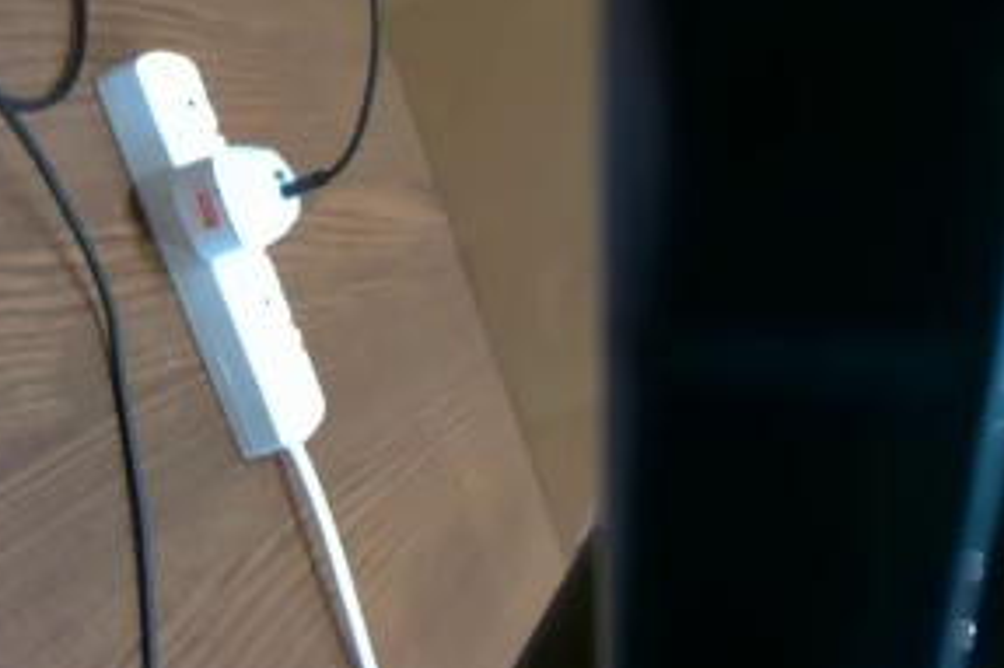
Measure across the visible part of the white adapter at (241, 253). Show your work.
Real size ≈ 20.4 cm
Opposite edges: (162, 54), (312, 431)
Size in pixels = sqrt((312 - 162)^2 + (431 - 54)^2) = 406 px
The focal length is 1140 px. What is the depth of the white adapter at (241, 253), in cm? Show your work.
Depth = focal length * real size / size in pixels = 1140 * 20.4 / 406 = 57.3 cm
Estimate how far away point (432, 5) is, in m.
0.986
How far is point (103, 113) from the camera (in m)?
0.539
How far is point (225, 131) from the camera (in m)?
0.654
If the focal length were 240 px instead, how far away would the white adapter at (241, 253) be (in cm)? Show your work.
Depth = focal length * real size / size in pixels = 240 * 20.4 / 406 = 12.1 cm
